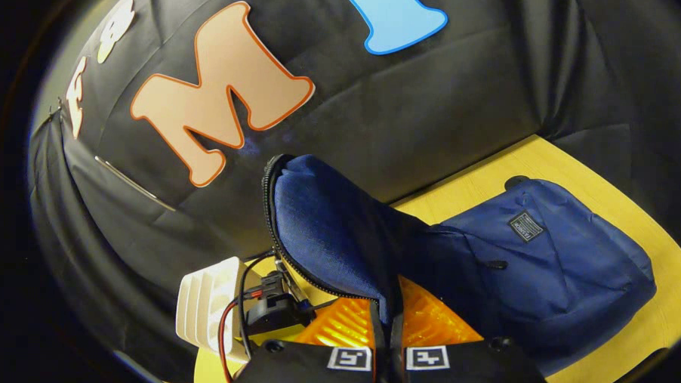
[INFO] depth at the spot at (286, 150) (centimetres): 47
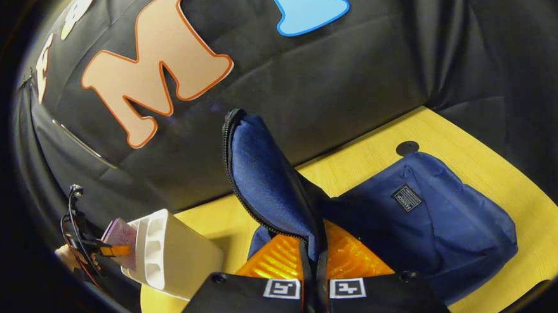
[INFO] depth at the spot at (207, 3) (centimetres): 29
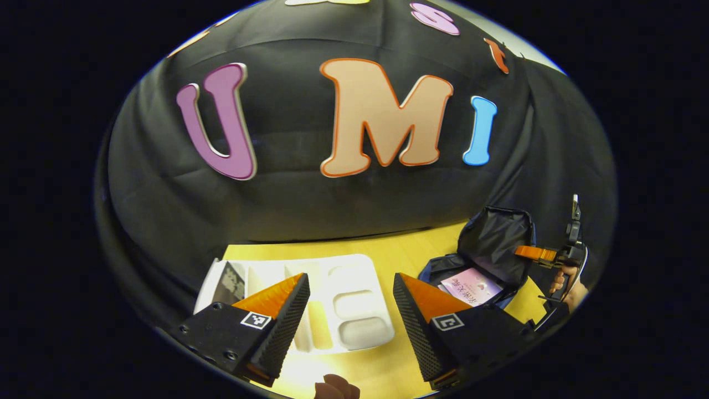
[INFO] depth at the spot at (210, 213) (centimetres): 41
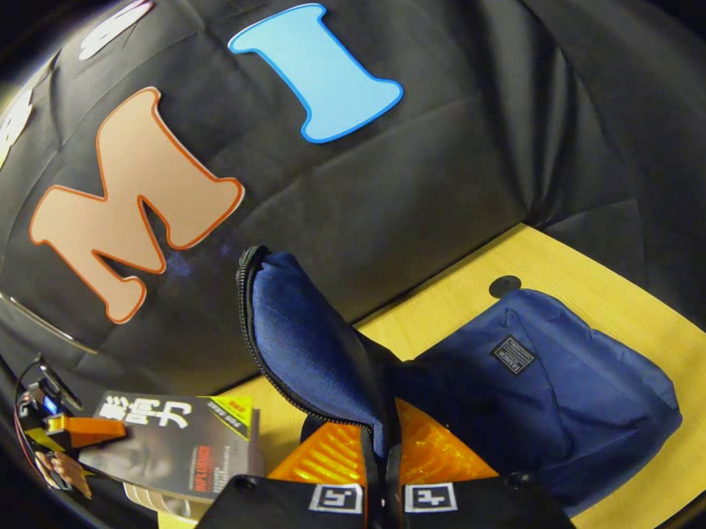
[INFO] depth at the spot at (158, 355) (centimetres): 48
